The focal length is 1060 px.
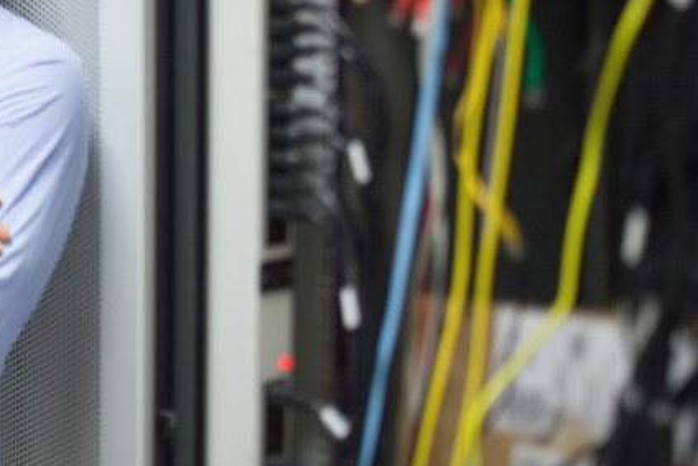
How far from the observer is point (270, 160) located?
1.13m

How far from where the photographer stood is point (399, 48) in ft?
3.61

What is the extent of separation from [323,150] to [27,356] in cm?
49

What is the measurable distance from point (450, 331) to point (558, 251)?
128mm

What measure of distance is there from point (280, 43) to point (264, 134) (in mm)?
98

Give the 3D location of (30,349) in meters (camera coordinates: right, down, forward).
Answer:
(-0.40, 0.15, 1.31)

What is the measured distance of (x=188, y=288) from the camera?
1168mm

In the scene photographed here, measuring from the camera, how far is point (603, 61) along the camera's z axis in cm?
93

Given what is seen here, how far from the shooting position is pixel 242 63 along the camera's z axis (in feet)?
3.61

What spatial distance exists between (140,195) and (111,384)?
23cm

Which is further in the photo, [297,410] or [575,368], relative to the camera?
[297,410]

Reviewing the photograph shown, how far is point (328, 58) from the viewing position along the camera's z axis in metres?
1.13

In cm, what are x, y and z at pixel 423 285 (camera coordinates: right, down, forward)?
(7, 5, 107)

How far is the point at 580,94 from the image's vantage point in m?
0.95

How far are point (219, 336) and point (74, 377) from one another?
8.6 inches

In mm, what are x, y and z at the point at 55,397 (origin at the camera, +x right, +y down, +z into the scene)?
(-361, 204, 1284)

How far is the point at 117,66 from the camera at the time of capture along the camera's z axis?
117 cm

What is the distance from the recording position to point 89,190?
4.04 ft

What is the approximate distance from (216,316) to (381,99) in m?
0.30
